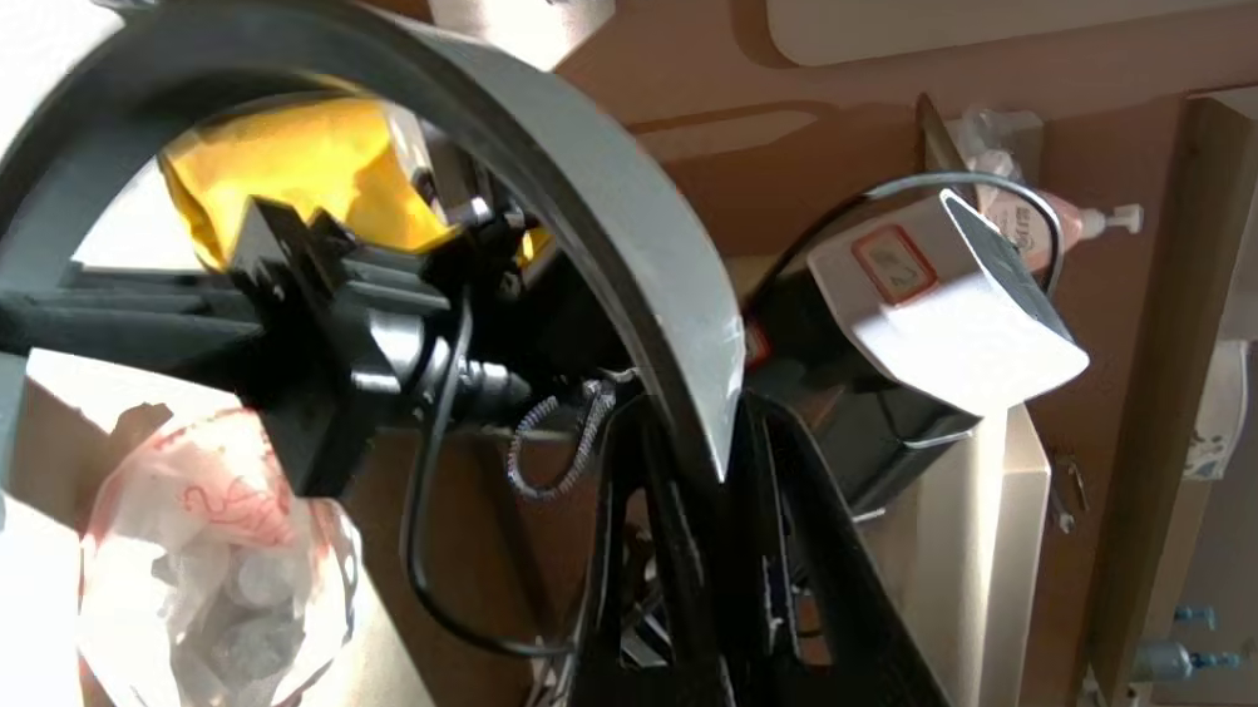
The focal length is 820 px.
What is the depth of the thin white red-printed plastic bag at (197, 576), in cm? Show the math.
Physical span ≈ 25.6 cm
Endpoints: (108, 479), (302, 690)
Span in the image = √((302 - 108)² + (690 - 479)²) = 287 px
Depth = focal length × physical span / span in the image = 820 × 25.6 / 287 = 73.1 cm
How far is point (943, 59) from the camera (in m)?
0.962
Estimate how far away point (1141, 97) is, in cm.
95.2
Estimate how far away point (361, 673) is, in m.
1.077
